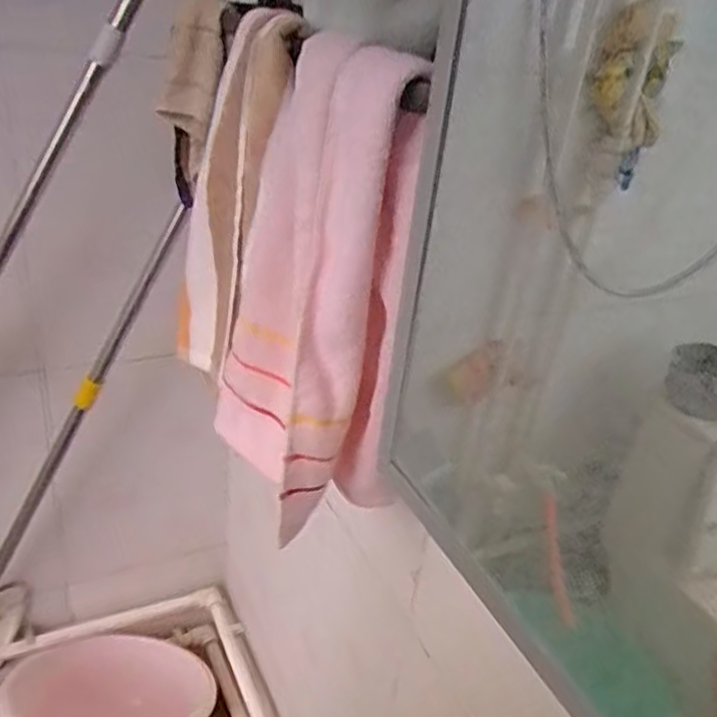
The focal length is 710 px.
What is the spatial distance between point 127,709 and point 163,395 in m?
0.631

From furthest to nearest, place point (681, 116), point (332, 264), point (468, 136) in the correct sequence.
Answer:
point (681, 116)
point (468, 136)
point (332, 264)

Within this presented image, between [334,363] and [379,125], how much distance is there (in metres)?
0.166

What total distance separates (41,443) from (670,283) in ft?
4.048

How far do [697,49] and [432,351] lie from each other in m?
0.724

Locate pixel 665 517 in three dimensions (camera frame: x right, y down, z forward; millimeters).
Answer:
(761, 395, 1755)

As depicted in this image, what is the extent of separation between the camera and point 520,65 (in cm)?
115.5

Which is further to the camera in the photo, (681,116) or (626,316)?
(626,316)

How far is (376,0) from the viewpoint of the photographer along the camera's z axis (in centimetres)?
51.2

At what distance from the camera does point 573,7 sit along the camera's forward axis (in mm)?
1148

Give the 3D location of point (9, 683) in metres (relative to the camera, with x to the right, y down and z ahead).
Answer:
(-0.625, 0.582, 1.268)

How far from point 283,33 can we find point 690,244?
112.3 centimetres

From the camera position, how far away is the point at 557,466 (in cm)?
172.5

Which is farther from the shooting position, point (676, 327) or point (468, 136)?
point (676, 327)

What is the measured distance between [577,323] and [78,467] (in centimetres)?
101.7

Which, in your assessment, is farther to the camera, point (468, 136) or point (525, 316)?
point (525, 316)

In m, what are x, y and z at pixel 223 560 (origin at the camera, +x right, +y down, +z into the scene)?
(-0.259, 0.389, 1.360)

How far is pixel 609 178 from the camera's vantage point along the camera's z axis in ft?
4.402

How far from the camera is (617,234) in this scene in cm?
140.6

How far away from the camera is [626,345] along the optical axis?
5.087 ft

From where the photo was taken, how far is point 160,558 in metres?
1.321

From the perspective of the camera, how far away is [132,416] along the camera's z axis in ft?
3.822

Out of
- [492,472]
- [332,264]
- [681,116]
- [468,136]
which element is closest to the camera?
[332,264]
